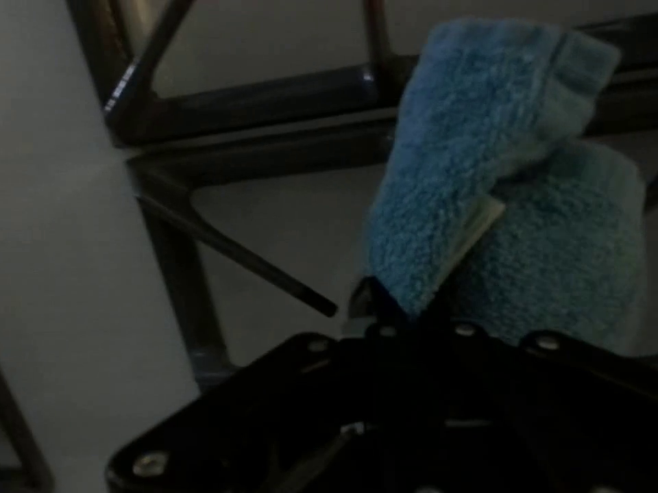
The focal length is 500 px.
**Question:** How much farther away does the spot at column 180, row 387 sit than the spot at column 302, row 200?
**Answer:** 6.0 cm

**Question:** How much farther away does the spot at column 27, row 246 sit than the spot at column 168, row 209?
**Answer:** 5.9 cm

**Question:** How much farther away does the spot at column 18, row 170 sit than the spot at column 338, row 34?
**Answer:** 5.4 cm

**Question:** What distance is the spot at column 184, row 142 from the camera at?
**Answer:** 23.1 cm

